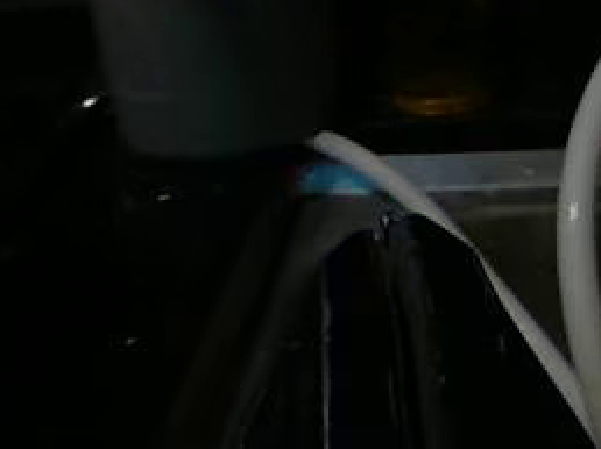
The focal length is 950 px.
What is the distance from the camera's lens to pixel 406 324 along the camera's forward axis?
0.084 m

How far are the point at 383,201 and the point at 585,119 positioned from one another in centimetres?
17.0

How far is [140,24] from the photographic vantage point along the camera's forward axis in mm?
415

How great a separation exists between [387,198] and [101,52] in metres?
0.154

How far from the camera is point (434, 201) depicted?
1.469ft

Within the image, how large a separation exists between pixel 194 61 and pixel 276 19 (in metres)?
0.041

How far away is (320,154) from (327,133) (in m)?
0.011

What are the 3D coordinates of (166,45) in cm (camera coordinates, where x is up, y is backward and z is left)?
(8.0, -41.5, 6.0)

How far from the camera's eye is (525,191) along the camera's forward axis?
0.439 meters

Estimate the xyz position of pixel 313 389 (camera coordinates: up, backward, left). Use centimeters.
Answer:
(-1.3, -8.0, -0.1)

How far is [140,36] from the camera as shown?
0.418 m

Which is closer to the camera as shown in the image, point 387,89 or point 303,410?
point 303,410

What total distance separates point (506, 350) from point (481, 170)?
37.5cm

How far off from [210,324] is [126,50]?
0.158 m

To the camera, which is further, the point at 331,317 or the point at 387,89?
the point at 387,89

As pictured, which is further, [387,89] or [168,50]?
[387,89]

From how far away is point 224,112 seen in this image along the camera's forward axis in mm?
428

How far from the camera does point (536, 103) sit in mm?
461

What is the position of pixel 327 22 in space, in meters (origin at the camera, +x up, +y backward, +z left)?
(0.096, -0.439, -0.012)

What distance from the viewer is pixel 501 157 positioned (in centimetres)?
44.8

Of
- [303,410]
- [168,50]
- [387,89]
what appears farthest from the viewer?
[387,89]

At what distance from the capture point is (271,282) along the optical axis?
391mm

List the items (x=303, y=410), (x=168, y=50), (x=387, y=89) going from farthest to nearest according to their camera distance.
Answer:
(x=387, y=89), (x=168, y=50), (x=303, y=410)
